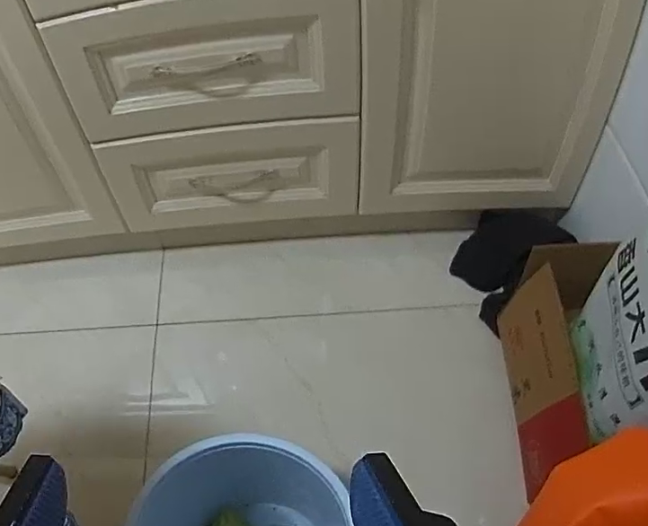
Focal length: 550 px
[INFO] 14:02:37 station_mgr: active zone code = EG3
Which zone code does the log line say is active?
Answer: Zone code EG3
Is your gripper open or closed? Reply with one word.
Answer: Open
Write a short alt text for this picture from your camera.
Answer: A blue bucket on a tiled floor by cream cabinets, with a cardboard box to the right.
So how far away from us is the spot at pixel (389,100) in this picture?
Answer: Along the camera's viewing axis, the spot at pixel (389,100) is 76.6 cm out.
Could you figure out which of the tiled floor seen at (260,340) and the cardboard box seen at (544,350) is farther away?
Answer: Comparing the cardboard box seen at (544,350) and the tiled floor seen at (260,340), the more distant object is the tiled floor.
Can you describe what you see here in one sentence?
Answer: I'm looking down at a shiny, light tiled floor in front of cream cabinets, with a light blue bucket between my gripper's fingers and an open cardboard box, a white printed package, something black and something orange on the right.
